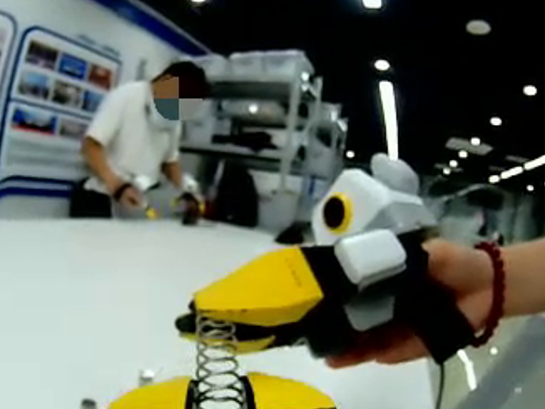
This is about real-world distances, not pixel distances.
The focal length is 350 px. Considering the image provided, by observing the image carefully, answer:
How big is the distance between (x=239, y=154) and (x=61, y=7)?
175.9 cm

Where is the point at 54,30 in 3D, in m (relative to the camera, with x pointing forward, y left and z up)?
(1.917, 1.466, 1.249)

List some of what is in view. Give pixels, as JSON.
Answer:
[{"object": "spring", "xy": [216, 361]}]

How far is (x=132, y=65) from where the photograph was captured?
2738mm

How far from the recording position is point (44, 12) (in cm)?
179.2

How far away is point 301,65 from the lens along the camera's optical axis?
2515 millimetres

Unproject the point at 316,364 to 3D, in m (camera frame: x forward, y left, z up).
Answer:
(0.445, -0.066, -0.215)

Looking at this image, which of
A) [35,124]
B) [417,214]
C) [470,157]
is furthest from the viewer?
[470,157]

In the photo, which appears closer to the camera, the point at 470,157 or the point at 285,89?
the point at 285,89

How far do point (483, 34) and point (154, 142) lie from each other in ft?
10.707

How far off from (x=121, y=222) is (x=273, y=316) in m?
1.343

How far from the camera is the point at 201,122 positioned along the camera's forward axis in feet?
9.308

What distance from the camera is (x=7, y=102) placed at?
1.723m

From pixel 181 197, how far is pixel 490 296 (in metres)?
1.610

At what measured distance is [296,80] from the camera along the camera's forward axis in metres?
2.408

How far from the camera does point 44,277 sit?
52.7 centimetres

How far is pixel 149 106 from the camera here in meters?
1.534

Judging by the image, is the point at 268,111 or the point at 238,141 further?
the point at 268,111
